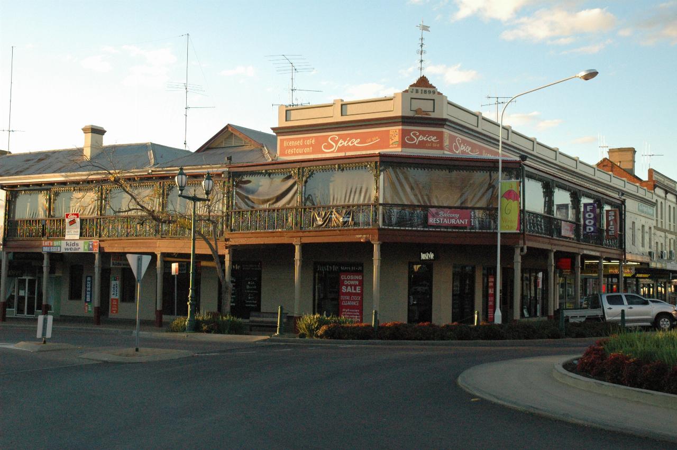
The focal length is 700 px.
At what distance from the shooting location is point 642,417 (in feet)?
29.8

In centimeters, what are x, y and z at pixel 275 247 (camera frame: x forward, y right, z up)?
(2897, -260, -91)

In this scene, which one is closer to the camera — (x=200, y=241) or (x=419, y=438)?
(x=419, y=438)

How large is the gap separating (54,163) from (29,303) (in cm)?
734

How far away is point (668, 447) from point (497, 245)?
15709 mm

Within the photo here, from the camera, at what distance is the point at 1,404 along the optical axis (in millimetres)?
10414

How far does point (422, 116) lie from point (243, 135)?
34.9 ft

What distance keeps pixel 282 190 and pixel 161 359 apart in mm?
10575

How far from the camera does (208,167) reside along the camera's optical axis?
28609 mm

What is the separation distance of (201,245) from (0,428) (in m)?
20.1

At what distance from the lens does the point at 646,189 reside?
50.1 metres

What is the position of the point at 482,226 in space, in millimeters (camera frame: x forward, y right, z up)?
(24500, 5019, -37)

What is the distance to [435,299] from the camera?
87.5ft

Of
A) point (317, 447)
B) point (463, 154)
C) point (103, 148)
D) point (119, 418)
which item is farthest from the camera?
point (103, 148)

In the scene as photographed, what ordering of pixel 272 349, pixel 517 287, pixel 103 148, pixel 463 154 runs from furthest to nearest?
1. pixel 103 148
2. pixel 463 154
3. pixel 517 287
4. pixel 272 349

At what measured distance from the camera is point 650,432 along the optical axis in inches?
329

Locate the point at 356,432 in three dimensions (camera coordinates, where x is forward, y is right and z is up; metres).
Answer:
(8.41, 0.22, -2.48)

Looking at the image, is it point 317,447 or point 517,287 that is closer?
point 317,447

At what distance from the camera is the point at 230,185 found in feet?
89.2

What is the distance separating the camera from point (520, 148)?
109 ft

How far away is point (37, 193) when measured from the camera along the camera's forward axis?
107 feet

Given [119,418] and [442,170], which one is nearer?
[119,418]

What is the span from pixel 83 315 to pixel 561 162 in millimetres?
25595
